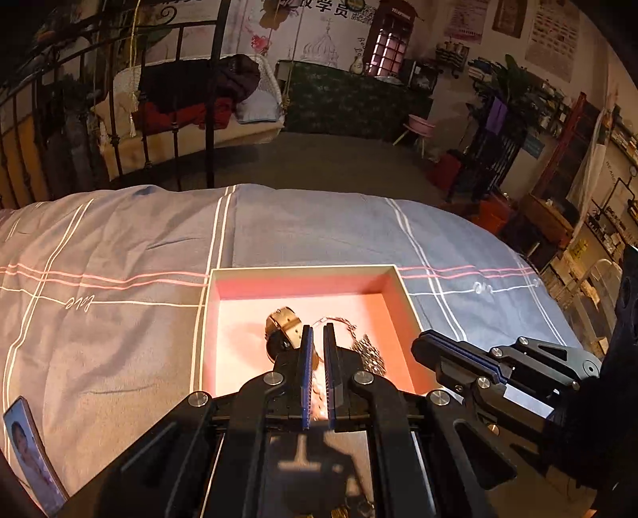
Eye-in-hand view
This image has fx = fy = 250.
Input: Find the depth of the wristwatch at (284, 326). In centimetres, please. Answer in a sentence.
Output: Measured from the camera, the wristwatch at (284, 326) is 18.8 centimetres away.
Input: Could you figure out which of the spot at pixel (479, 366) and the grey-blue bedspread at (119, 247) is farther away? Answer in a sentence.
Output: Comparing the spot at pixel (479, 366) with the grey-blue bedspread at (119, 247), the object at greater depth is the grey-blue bedspread at (119, 247).
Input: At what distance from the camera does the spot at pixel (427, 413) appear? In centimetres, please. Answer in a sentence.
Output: Looking through the camera, the spot at pixel (427, 413) is about 6.1 centimetres away.
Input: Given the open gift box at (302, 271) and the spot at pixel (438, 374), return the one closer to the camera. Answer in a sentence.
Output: Of the open gift box at (302, 271) and the spot at pixel (438, 374), nearest the camera position is the spot at pixel (438, 374).
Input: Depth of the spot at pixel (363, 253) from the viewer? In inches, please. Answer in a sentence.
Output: The spot at pixel (363, 253) lies at roughly 13.7 inches from the camera.
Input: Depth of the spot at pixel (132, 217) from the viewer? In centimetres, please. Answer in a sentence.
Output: Seen from the camera, the spot at pixel (132, 217) lies at a depth of 31.0 centimetres.
